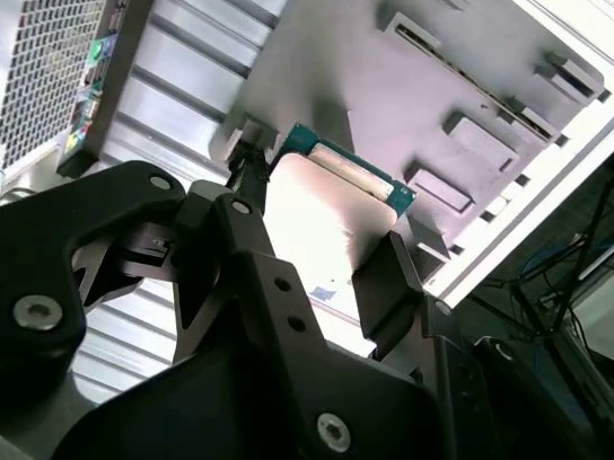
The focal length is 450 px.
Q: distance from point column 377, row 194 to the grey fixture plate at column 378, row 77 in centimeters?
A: approx. 20.4cm
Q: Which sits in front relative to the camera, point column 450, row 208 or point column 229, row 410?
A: point column 229, row 410
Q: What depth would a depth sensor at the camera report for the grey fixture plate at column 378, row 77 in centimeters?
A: approx. 32.3cm
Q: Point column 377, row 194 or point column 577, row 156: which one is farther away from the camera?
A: point column 577, row 156
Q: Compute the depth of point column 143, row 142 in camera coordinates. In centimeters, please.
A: approx. 35.5cm
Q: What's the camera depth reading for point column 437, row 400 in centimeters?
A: approx. 8.5cm
